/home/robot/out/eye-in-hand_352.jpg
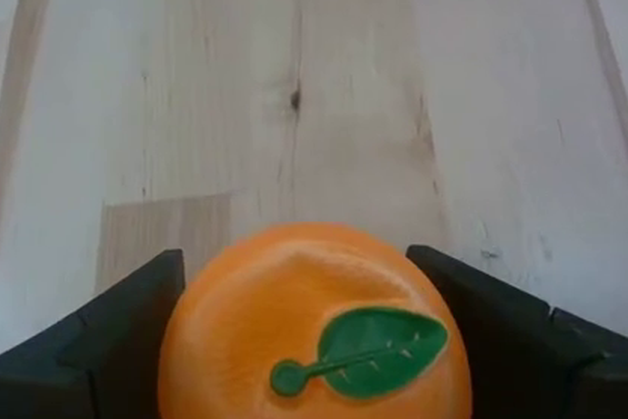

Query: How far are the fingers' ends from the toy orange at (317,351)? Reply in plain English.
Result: About 38 mm.
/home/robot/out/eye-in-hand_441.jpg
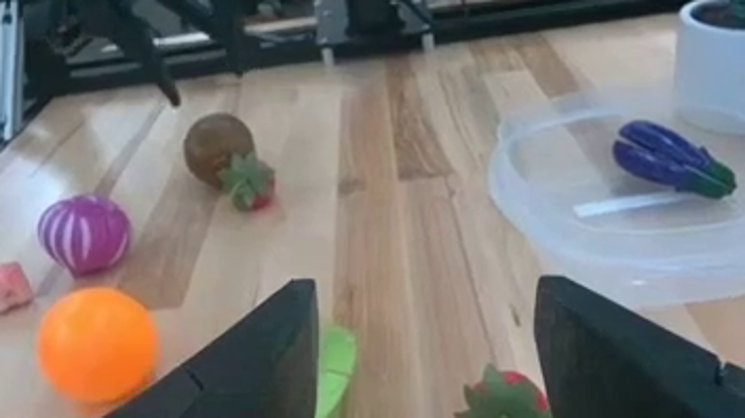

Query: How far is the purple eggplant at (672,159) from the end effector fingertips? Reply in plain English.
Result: Roughly 338 mm.
